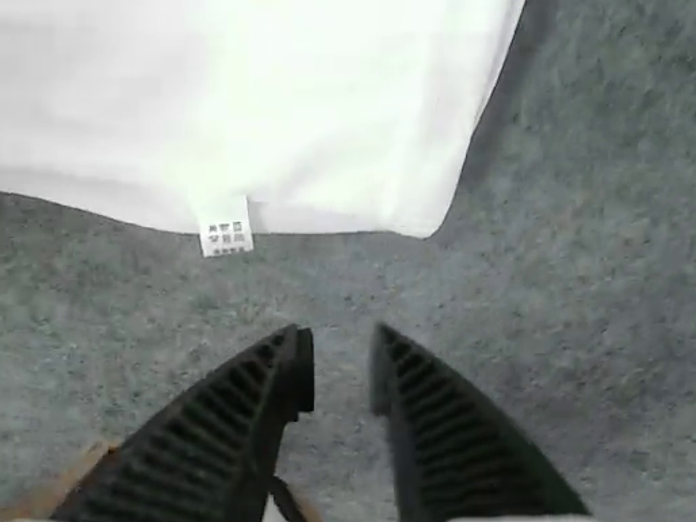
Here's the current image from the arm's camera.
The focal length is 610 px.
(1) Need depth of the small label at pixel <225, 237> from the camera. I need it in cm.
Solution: 19.8 cm.
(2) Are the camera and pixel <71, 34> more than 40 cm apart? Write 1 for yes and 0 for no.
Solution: 0
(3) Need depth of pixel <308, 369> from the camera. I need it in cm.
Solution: 12.3 cm.
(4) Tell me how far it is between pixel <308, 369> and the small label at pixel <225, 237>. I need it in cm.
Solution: 8.7 cm.
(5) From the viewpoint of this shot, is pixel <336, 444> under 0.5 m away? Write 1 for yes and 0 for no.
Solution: 1
